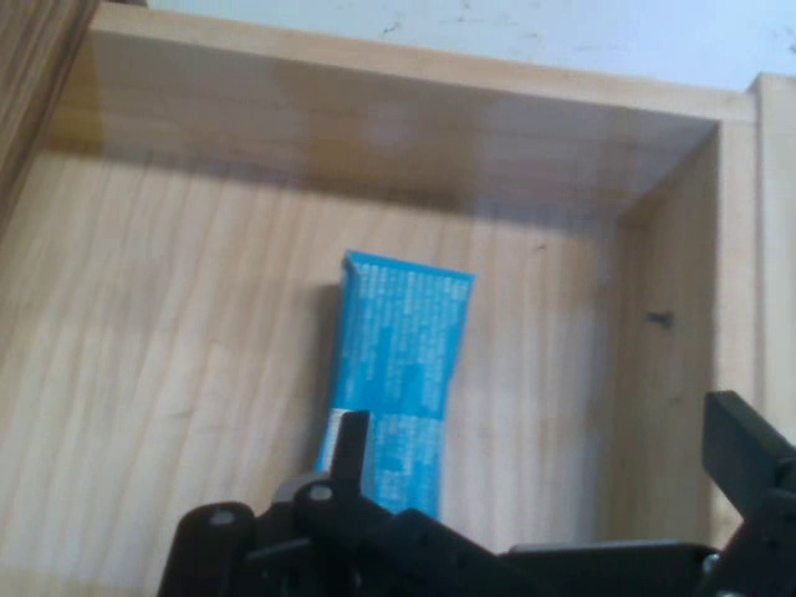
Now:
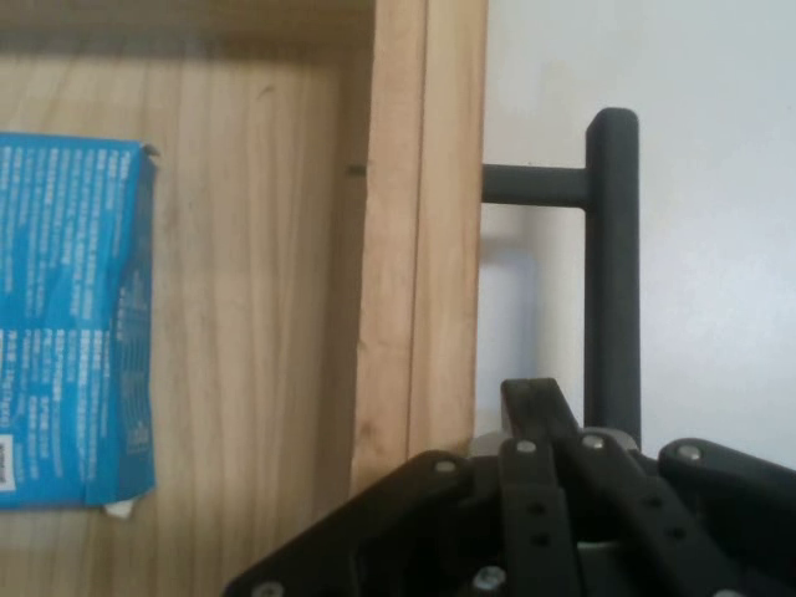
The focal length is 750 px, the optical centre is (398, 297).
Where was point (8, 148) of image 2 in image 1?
[375, 266]
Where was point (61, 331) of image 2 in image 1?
[414, 417]
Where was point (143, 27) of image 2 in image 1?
[447, 189]
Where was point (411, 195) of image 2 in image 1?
[754, 338]
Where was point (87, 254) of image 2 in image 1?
[436, 357]
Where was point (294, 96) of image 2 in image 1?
[562, 255]
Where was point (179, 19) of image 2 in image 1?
[484, 186]
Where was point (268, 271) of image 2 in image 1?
[537, 394]
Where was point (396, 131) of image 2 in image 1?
[739, 288]
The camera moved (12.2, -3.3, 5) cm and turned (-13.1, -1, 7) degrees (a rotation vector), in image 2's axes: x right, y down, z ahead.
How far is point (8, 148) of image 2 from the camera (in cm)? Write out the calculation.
Same point in image 1: (375, 266)
Lens distortion: small
Corrected for the turn = (375, 266) rotated by (13.1, 1, -7) degrees = (373, 92)
Parallax in x = 373 - 8 = 365 px
Pixels from centre = 373 - 398 = -25 px
Depth = (focal length * move right - pixels from centre * move ahead) / parallax = (750 * 12.2 - (-25) * 5) / 365 = (9150 - (-125)) / 365 = 9275 / 365 = 25.4 cm
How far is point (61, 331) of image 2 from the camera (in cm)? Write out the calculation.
Same point in image 1: (414, 417)
Lens distortion: small
Corrected for the turn = (414, 417) rotated by (13.1, 1, -7) degrees = (431, 241)
Parallax in x = 431 - 61 = 370 px
Pixels from centre = 431 - 398 = 33 px
Depth = (focal length * move right - pixels from centre * move ahead) / parallax = (750 * 12.2 - 33 * 5) / 370 = (9150 - 165) / 370 = 8985 / 370 = 24.3 cm
